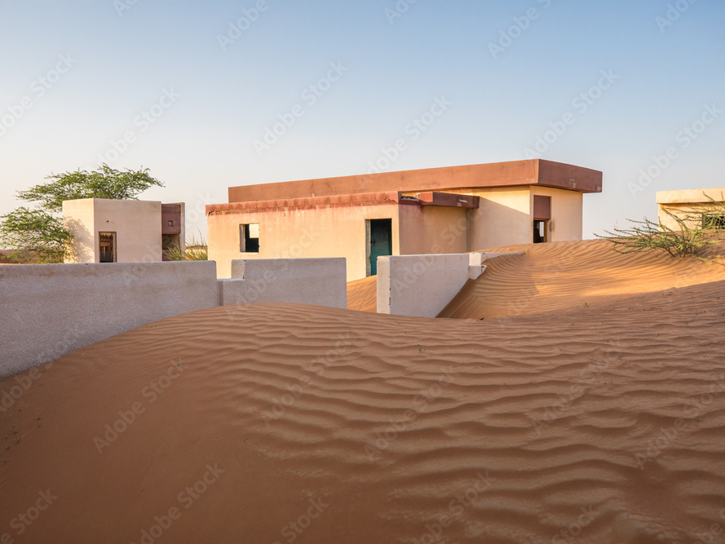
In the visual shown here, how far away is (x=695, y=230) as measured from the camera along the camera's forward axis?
37.5 feet

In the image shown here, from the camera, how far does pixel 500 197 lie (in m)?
19.0

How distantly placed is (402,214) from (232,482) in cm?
1349

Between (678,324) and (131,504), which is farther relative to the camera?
(678,324)

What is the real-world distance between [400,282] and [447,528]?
6996mm

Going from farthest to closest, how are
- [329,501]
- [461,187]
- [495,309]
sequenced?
[461,187] > [495,309] > [329,501]

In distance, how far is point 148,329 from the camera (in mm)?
5605

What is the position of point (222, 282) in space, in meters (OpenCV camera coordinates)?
(-1.92, 0.14, 7.02)

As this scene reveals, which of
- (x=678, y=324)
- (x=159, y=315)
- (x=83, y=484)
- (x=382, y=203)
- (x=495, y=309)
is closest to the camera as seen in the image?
(x=83, y=484)

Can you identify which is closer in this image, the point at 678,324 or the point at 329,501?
the point at 329,501

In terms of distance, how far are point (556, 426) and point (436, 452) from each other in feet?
2.31

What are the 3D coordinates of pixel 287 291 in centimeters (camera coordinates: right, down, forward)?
(-116, 30, 792)

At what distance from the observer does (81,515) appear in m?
2.79

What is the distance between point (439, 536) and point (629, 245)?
11.6m

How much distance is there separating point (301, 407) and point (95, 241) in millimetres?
20956

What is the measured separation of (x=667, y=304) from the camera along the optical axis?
19.1ft

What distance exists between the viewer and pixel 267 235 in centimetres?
1845

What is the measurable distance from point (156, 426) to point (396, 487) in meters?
1.81

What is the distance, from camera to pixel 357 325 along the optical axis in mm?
5114

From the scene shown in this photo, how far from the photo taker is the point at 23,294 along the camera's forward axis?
15.9 ft

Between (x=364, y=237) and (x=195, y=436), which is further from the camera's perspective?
(x=364, y=237)

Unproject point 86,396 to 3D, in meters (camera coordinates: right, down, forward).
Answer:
(-2.23, 1.01, 4.11)

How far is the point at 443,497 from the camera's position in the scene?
8.13ft
